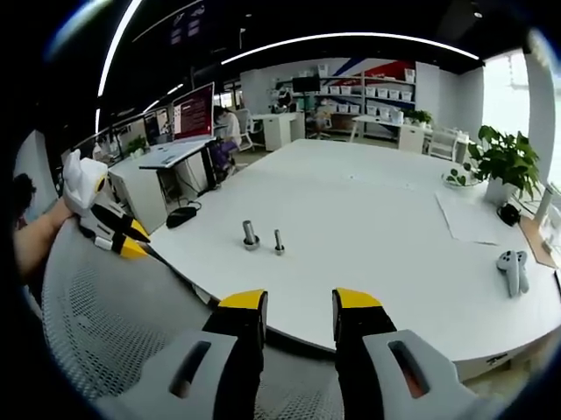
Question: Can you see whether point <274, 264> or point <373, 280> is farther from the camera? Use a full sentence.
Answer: Out of point <274, 264> and point <373, 280>, the one further from the camera is point <274, 264>.

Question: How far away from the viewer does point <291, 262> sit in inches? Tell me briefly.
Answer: The distance between the lens and point <291, 262> is 14.0 inches.

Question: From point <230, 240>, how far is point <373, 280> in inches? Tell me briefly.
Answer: Straight-line distance, point <230, 240> to point <373, 280>: 13.0 inches.

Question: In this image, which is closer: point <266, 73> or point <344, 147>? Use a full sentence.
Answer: In this photo, of point <266, 73> and point <344, 147>, the one closer to the camera is point <344, 147>.

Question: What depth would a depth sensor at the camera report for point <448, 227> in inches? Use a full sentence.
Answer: Seen from the camera, point <448, 227> lies at a depth of 14.7 inches.

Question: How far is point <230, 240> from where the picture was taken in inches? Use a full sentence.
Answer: Seen from the camera, point <230, 240> lies at a depth of 16.9 inches.

